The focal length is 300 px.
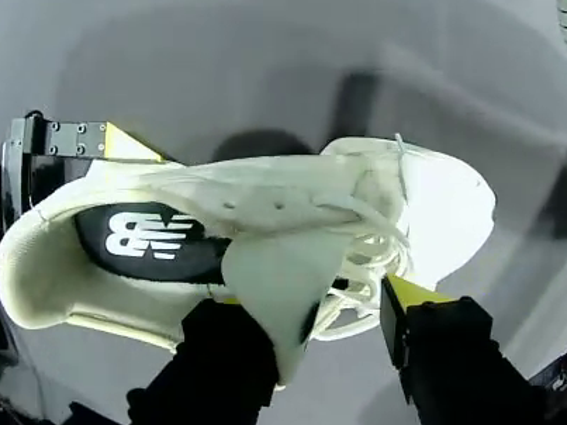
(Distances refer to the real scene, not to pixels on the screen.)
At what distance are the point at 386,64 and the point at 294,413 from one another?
32.1cm

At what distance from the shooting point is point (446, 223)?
0.15 metres

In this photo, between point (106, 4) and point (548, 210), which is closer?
point (106, 4)

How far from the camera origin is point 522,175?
216mm

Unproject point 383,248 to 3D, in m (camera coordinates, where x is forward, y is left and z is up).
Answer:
(0.130, -0.045, -0.017)

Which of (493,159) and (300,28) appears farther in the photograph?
(493,159)

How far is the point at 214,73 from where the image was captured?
180mm

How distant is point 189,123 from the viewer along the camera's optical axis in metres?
0.19

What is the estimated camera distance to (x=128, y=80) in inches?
6.90

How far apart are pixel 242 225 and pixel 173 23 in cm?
15.1

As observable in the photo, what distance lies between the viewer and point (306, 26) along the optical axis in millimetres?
177

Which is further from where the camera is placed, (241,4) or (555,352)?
(555,352)

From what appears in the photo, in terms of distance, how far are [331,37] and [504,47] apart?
6.82 inches

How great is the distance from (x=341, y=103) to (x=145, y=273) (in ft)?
0.55

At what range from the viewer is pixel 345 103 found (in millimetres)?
191

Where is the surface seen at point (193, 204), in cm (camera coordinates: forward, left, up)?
(13.9, 4.3, 0.3)

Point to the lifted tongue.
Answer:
(273,289)

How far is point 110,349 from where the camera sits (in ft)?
0.72

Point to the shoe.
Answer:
(429, 190)
